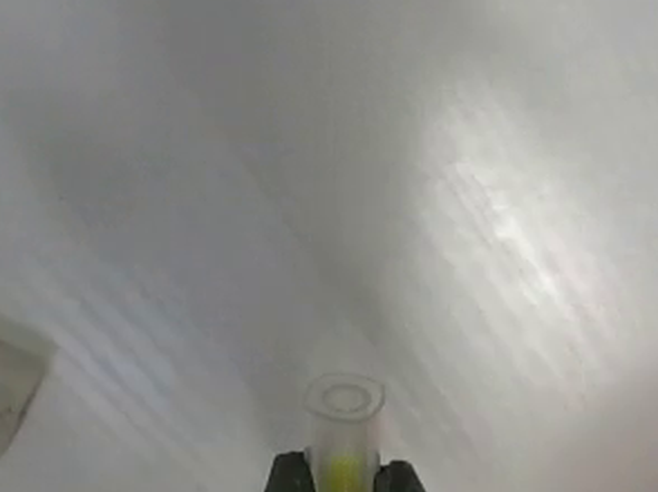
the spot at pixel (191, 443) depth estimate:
19.3 cm
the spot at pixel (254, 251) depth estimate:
18.2 cm
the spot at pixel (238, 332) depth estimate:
18.6 cm
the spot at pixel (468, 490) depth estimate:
19.7 cm
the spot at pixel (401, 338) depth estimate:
18.7 cm
